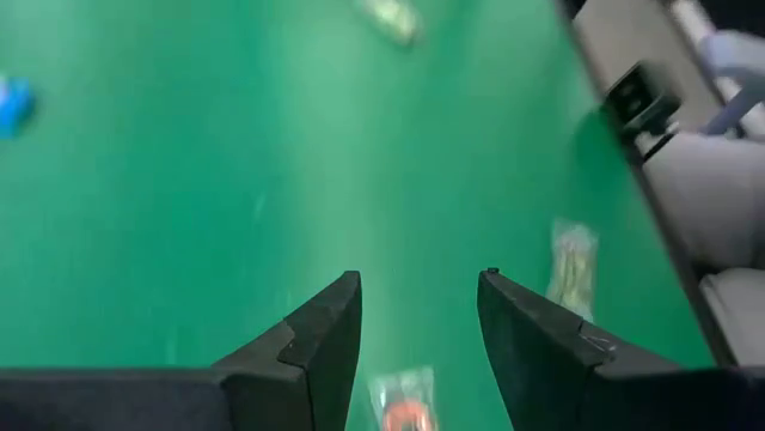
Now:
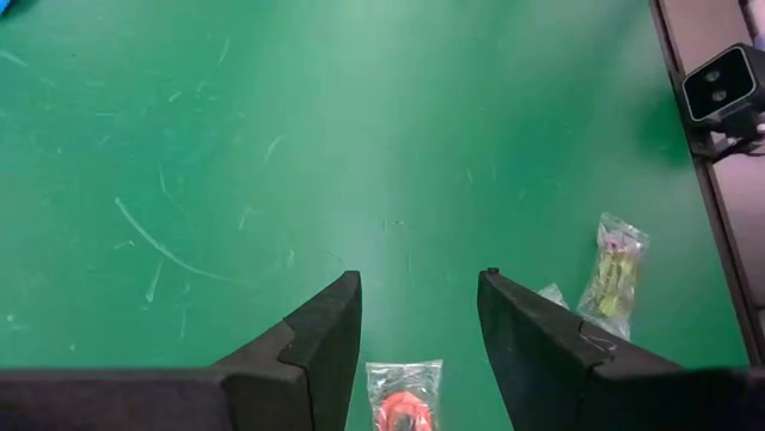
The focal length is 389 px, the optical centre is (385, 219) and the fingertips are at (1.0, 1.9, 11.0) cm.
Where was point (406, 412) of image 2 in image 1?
[408, 420]
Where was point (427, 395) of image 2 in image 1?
[424, 401]
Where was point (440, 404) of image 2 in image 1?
[436, 409]
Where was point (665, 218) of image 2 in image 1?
[608, 217]
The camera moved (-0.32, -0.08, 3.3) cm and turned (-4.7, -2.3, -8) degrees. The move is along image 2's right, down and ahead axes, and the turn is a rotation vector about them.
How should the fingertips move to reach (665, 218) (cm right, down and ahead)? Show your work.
In image 1: (608, 217)
Lens distortion: small
With the camera's turn undone = (608, 217) rotated by (4.7, 2.3, 8) degrees = (630, 218)
Parallax in x = 630 - 665 = -35 px
Pixels from centre = 630 - 385 = 245 px
Depth = (focal length * move right - pixels from centre * move ahead) / parallax = (389 * (-0.32) - 245 * 3.3) / (-35) = (-124.48 - 808.5) / (-35) = -932.98 / (-35) = 26.7 cm
Right of the camera: about 19.5 cm
Down from the camera: about -0.1 cm
Offset = (right, down, depth) - fingertips = (19.5, -0.1, 26.7) - (1.0, 1.9, 11.0) = (18.5, -2.0, 15.7) cm
Between the fingers? no
